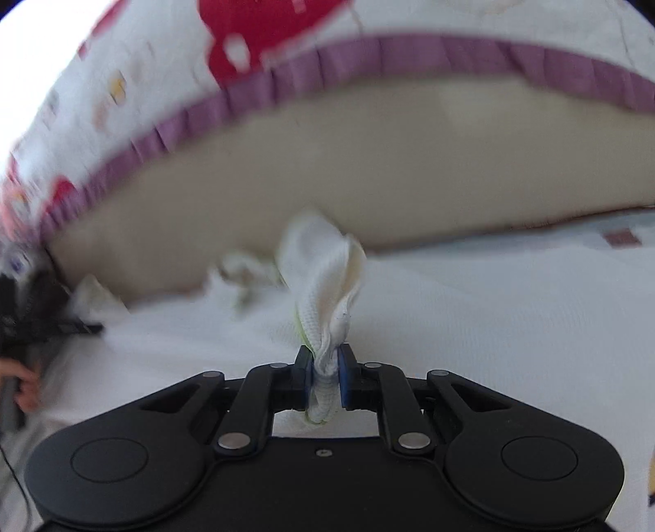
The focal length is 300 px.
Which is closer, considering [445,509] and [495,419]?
[445,509]

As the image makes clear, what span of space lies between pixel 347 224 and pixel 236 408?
12.86 inches

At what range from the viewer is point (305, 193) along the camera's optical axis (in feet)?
1.187

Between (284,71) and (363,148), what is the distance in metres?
0.125

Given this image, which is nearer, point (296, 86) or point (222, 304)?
point (296, 86)

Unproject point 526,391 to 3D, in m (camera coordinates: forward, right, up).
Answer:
(0.146, 0.123, -0.066)

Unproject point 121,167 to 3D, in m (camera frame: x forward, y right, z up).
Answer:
(0.373, -0.316, 0.180)

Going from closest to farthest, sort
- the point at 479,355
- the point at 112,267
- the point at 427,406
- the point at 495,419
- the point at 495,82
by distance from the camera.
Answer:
the point at 495,419
the point at 427,406
the point at 479,355
the point at 495,82
the point at 112,267

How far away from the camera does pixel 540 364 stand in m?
0.156

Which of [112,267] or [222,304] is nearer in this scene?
[222,304]

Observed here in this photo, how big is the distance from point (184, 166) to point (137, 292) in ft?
1.065

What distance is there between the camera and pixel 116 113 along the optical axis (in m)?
0.324

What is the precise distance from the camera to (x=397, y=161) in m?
0.317

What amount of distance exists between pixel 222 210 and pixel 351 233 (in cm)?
18.2

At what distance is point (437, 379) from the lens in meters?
0.085

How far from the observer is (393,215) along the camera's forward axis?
0.356 meters

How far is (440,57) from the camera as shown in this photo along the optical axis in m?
0.227

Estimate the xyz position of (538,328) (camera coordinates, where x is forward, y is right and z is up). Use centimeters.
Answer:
(17.8, 15.5, -3.3)

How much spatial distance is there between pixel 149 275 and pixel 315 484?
57.5 centimetres

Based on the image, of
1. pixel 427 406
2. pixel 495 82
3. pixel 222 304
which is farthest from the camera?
pixel 222 304

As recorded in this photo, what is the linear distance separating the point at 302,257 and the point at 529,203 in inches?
11.36

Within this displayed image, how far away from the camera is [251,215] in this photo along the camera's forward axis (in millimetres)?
396

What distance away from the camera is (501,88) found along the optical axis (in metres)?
0.236
